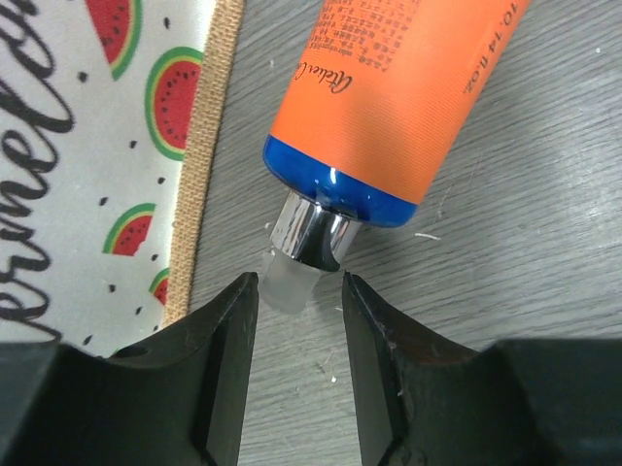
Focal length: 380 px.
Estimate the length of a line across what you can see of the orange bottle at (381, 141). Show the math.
True size ~ 4.8 cm
Edge pixels: (289, 90), (436, 171)
Size in the image = sqrt((436 - 289)**2 + (171 - 90)**2) = 168 px
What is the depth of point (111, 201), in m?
0.142
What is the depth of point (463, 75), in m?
0.097
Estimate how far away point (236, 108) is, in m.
0.171
